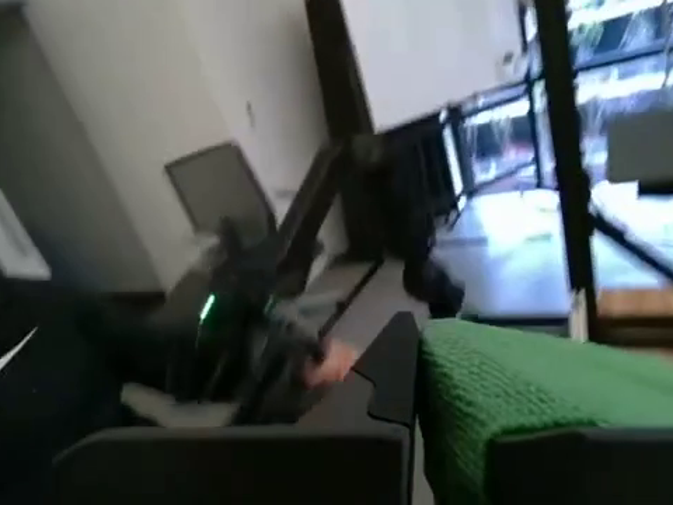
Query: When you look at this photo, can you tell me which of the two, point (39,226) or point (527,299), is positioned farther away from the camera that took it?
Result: Of point (39,226) and point (527,299), the more remote from the camera is point (39,226).
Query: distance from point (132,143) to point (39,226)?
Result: The actual distance between point (132,143) and point (39,226) is close to 155cm.
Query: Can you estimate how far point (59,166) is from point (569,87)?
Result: The estimated distance from point (59,166) to point (569,87) is 402cm.
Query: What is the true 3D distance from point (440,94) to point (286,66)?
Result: Point (440,94) and point (286,66) are 109cm apart.
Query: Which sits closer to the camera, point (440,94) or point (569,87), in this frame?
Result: In the depth comparison of point (440,94) and point (569,87), the closer one is point (569,87).
